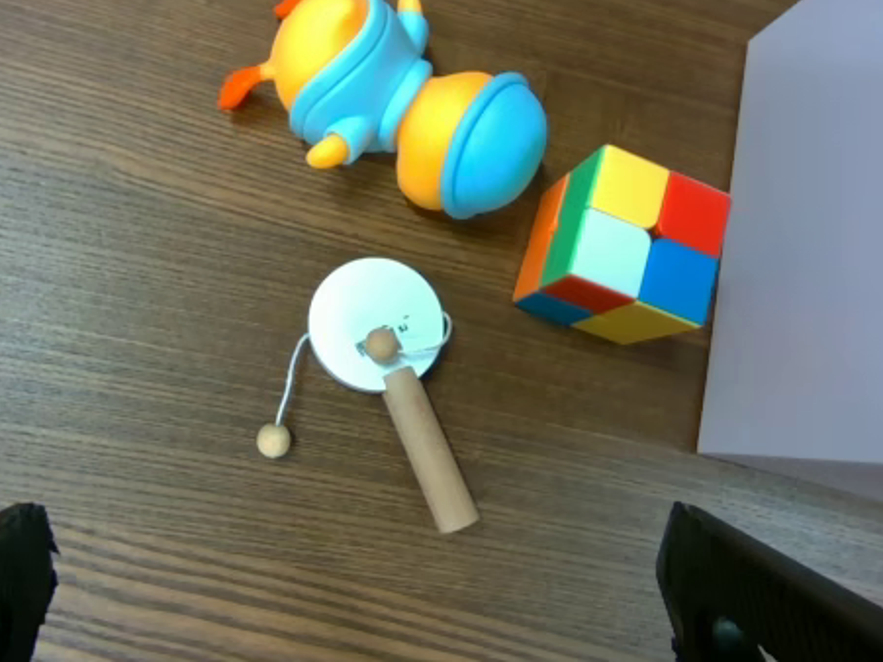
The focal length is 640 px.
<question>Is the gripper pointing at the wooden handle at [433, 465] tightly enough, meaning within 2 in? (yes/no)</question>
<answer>no</answer>
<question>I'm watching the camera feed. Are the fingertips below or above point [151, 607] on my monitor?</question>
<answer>The fingertips appear above point [151, 607] in the image.</answer>
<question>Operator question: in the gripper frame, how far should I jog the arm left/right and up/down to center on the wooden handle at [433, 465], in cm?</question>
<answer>To center the wooden handle at [433, 465] on the tool axis, the gripper moves 2.6 cm to the right and 7.3 cm down.</answer>
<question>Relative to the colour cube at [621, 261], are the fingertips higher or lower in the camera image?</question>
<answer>The fingertips are lower in the camera image.</answer>
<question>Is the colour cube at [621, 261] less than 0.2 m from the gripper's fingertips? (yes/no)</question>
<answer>yes</answer>
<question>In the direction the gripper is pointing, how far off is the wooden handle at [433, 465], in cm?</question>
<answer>The wooden handle at [433, 465] lies ahead of the gripper tips, along the gripper axis, by 10.4 cm.</answer>
